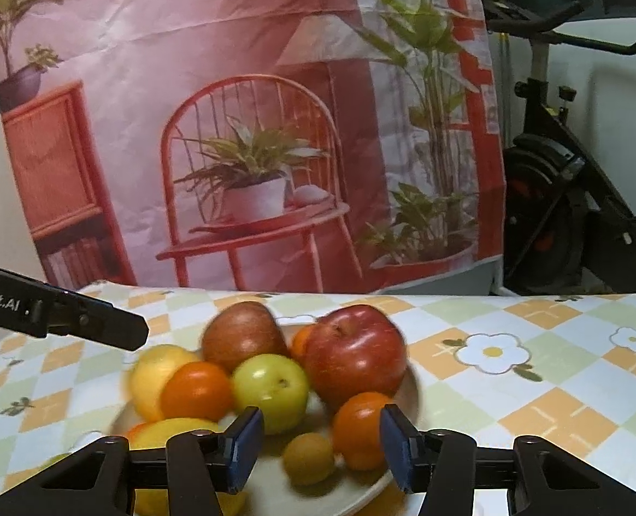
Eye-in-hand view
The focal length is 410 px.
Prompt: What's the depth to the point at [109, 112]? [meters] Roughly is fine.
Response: ~0.75 m

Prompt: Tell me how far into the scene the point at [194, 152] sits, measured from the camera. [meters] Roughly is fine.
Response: ~0.84 m

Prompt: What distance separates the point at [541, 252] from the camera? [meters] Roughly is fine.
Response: ~1.13 m

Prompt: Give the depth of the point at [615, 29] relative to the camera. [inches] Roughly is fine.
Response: ~34 in

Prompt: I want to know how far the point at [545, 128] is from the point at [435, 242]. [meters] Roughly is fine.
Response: ~0.49 m

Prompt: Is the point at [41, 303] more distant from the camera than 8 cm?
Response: yes

